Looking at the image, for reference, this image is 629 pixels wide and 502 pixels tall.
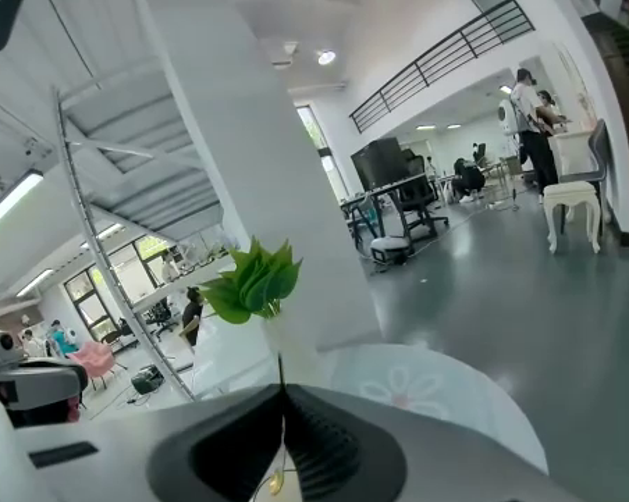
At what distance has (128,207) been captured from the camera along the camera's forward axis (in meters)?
0.732

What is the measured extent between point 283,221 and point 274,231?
0.030m

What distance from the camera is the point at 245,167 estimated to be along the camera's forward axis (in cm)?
44.6

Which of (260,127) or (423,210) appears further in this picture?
(423,210)

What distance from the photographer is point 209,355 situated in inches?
36.52

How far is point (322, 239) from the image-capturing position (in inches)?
20.67

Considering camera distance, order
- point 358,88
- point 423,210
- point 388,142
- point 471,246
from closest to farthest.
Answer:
point 471,246 → point 388,142 → point 423,210 → point 358,88

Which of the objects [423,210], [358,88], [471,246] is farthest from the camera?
[358,88]

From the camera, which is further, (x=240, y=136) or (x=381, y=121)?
(x=381, y=121)

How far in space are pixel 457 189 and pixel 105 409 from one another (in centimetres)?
653.8

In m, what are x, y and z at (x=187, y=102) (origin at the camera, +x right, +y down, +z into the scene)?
(-0.278, -0.358, 0.390)

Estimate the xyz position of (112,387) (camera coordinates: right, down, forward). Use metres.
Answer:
(-3.058, 2.029, 1.903)

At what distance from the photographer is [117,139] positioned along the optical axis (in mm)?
761

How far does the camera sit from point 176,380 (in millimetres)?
541

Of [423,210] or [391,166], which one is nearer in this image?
[391,166]

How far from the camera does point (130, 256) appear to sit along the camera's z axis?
3.687 metres

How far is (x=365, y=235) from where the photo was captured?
351.8cm

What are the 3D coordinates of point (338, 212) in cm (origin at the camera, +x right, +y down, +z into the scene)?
(6.3, -10.1, 54.8)

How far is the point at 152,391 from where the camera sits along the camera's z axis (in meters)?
1.678

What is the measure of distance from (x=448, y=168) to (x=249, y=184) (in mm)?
5891

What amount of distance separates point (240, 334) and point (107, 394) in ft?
10.111

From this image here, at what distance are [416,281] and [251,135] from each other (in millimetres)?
1650

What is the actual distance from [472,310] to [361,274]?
0.997 meters
